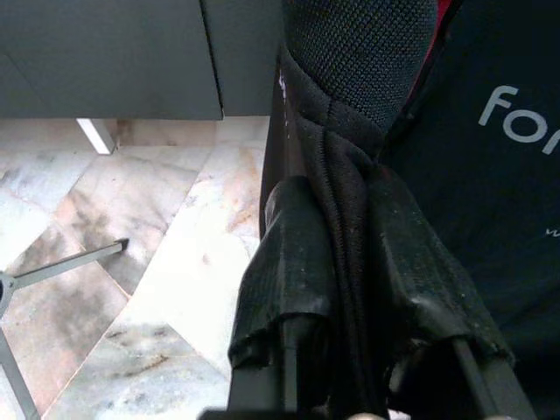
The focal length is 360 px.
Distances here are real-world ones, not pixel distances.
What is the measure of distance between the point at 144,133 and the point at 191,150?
0.561 feet

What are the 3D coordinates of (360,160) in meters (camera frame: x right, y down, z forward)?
(0.018, -0.010, 0.078)

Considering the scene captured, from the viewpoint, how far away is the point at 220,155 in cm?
102.8

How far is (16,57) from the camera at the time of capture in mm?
667

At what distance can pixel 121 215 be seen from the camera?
933 mm

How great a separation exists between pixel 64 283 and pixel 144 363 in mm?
291

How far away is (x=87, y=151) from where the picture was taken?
41.37 inches

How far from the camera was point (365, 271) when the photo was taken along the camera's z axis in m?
0.06

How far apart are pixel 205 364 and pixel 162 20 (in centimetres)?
64.9

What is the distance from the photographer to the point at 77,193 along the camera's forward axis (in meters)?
0.97

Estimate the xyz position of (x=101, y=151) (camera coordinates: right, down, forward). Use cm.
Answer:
(-51.5, -16.3, 102.9)

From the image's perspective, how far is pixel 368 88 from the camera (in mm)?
82

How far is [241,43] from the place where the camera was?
0.62 m

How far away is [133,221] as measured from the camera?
0.92m

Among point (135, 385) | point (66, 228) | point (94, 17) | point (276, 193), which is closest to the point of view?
point (276, 193)

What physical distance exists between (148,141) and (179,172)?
6.61 inches

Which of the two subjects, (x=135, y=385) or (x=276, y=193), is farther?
(x=135, y=385)

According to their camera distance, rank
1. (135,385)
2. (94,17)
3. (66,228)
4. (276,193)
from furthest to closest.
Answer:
(66,228) > (135,385) > (94,17) > (276,193)

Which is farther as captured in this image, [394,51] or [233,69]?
[233,69]

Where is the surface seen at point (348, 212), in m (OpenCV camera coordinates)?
(0.013, 0.001, 0.068)

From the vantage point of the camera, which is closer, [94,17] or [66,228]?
[94,17]

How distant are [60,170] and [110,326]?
0.51 metres

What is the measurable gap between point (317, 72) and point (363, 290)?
0.05 meters
